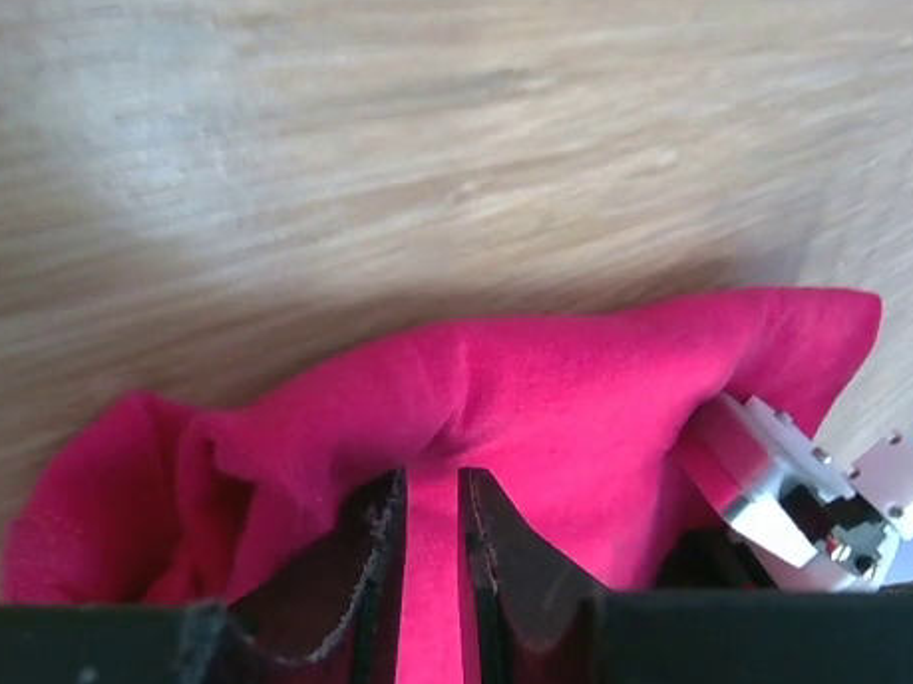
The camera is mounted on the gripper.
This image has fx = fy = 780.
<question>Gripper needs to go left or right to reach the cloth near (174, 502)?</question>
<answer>Left</answer>
